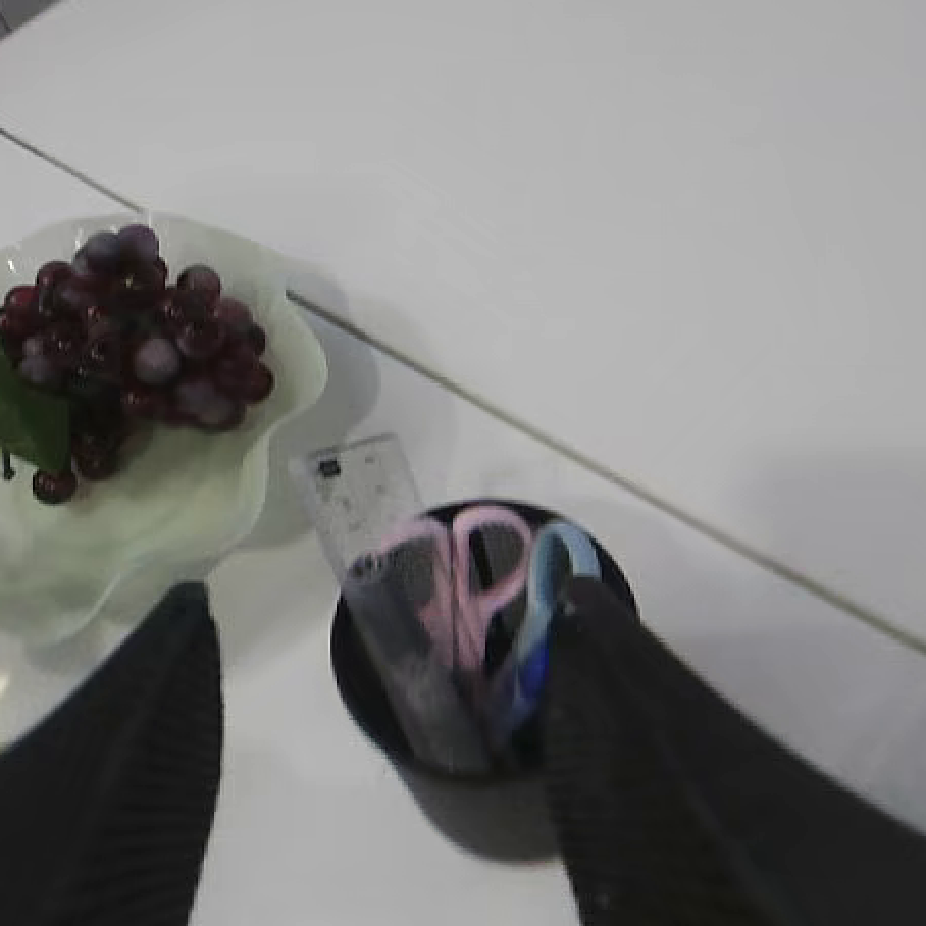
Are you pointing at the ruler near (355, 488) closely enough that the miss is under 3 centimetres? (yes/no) no
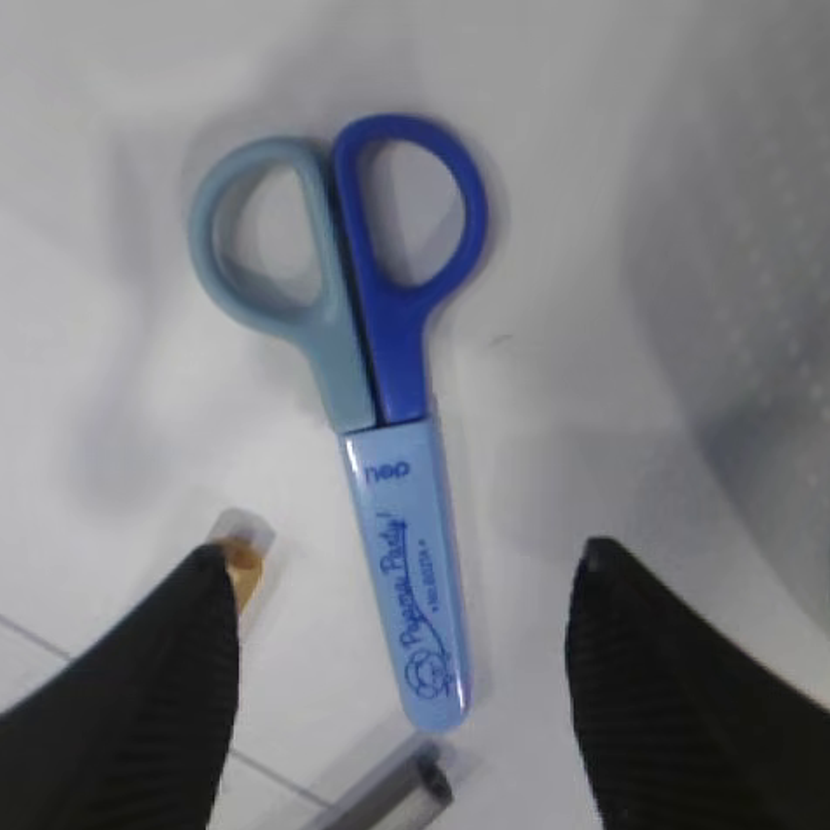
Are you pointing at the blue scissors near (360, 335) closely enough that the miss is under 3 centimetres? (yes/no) yes
